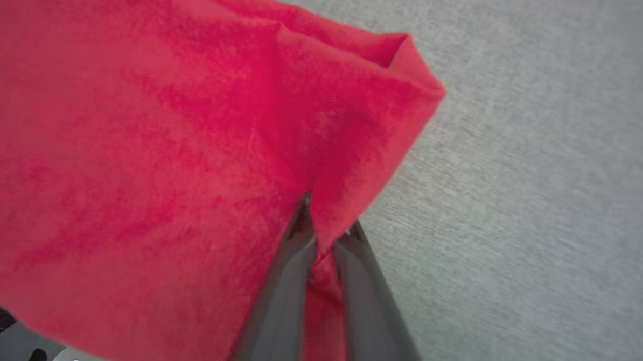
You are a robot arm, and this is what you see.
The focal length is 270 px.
| depth of the red jersey near x=158, y=133 | 10.7 cm |
| depth at the spot at pixel x=437, y=258 | 11.5 cm |
| camera-to-spot at pixel x=158, y=16 distance | 10.6 cm |
